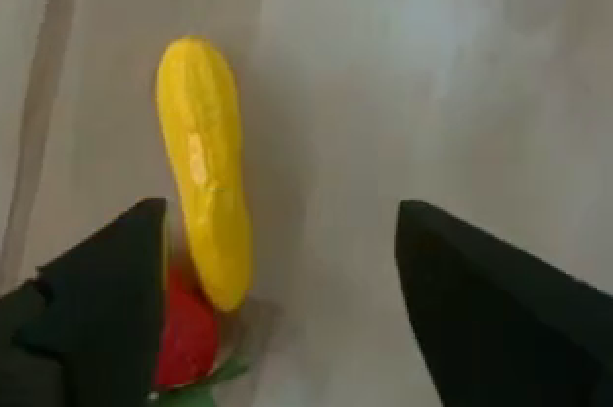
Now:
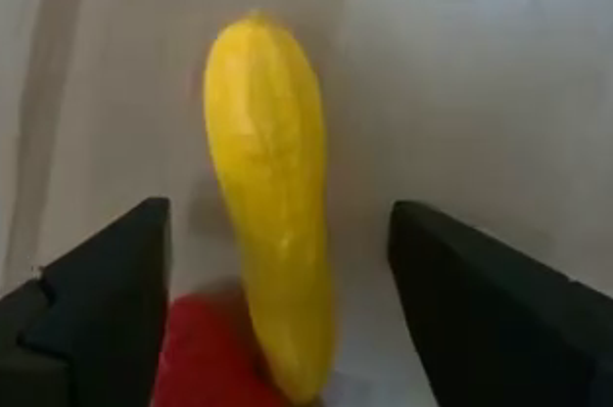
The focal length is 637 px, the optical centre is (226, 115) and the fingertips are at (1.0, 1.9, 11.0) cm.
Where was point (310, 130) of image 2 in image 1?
[229, 112]
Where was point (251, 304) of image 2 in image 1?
[190, 238]
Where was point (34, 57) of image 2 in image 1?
[35, 64]
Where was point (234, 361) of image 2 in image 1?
[179, 284]
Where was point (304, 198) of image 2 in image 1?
[226, 160]
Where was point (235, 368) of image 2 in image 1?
[180, 290]
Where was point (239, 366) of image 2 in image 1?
[183, 288]
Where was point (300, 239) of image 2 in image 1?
[223, 188]
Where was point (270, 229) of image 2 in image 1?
[201, 179]
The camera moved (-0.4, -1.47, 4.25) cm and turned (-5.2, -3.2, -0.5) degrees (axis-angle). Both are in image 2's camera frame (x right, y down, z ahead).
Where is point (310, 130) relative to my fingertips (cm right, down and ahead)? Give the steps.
Match in image 1: (229, 112)
Lens distortion: small
Corrected for the turn = (229, 112) rotated by (5.2, 3.2, 0.5) degrees = (265, 54)
Shift in y = 54 - 130 = -76 px
Pixels from centre = 54 - 115 = -61 px
Depth = (focal length * move down - pixels from centre * move ahead) / shift = (637 * (-1.47) - (-61) * 4.25) / (-76) = (-936.39 - (-259.25)) / (-76) = -677.14 / (-76) = 8.9 cm
Right of the camera = (x - centre x) * depth / focal length = (310 - 226) * 8.9 / 637 = 1.2 cm
Down from the camera = (y - centre y) * depth / focal length = (130 - 115) * 8.9 / 637 = 0.2 cm
From the fingertips = (right, down, depth) - fingertips = (1.2, 0.2, 8.9) - (1.0, 1.9, 11.0) = (0.2, -1.7, -2.1) cm
Between the fingers? no
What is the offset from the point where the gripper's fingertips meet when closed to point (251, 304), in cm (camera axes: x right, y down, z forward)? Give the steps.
Match in image 1: (190, 238)
Lens distortion: small
Corrected for the turn = (190, 238) rotated by (5.2, 3.2, 0.5) degrees = (225, 179)
Shift in y = 179 - 304 = -125 px
Pixels from centre = 179 - 115 = 64 px
Depth = (focal length * move down - pixels from centre * move ahead) / shift = (637 * (-1.47) - 64 * 4.25) / (-125) = (-936.39 - 272) / (-125) = -1208.39 / (-125) = 9.7 cm
Right of the camera = (x - centre x) * depth / focal length = (251 - 226) * 9.7 / 637 = 0.4 cm
Down from the camera = (y - centre y) * depth / focal length = (304 - 115) * 9.7 / 637 = 2.9 cm
From the fingertips = (right, down, depth) - fingertips = (0.4, 2.9, 9.7) - (1.0, 1.9, 11.0) = (-0.6, 1.0, -1.3) cm
Between the fingers? yes
